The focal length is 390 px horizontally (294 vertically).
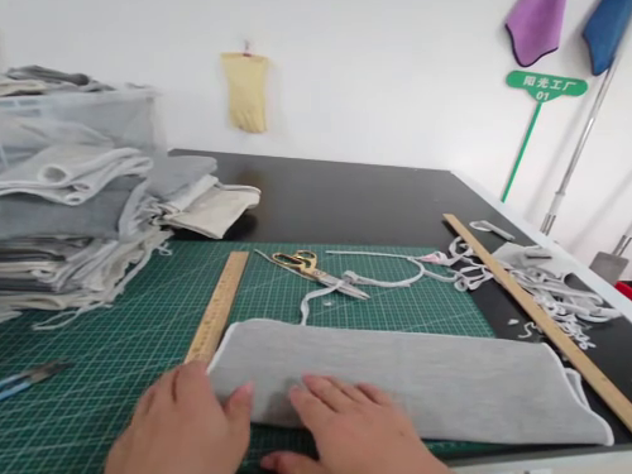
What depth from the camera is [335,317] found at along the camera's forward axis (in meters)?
0.526

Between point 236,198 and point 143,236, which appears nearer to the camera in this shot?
point 143,236

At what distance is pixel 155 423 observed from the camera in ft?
1.031

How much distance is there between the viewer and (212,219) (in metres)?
0.764

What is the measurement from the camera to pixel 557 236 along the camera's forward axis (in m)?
1.512

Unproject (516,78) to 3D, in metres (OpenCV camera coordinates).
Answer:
(0.688, -0.732, 1.194)

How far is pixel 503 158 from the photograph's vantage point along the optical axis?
1.391 metres

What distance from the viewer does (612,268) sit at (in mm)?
1454

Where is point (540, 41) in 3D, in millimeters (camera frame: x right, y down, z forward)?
(717, -838, 1083)

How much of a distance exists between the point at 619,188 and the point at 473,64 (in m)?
0.917

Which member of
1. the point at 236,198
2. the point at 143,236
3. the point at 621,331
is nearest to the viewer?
the point at 621,331

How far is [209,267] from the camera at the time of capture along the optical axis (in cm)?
66.1

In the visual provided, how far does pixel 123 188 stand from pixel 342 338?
0.394m

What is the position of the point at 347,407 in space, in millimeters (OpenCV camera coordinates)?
(29, 187, 335)

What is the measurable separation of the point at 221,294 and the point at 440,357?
0.312m

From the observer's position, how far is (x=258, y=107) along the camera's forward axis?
4.307 feet

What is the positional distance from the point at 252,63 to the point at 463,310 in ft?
3.895

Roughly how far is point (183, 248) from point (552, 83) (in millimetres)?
1381

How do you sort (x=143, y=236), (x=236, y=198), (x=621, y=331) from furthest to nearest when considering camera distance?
(x=236, y=198) → (x=143, y=236) → (x=621, y=331)

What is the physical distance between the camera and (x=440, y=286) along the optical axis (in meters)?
0.600

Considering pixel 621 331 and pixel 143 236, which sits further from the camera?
pixel 143 236

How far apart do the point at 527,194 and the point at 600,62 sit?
668 millimetres

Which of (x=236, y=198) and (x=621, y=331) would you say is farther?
(x=236, y=198)
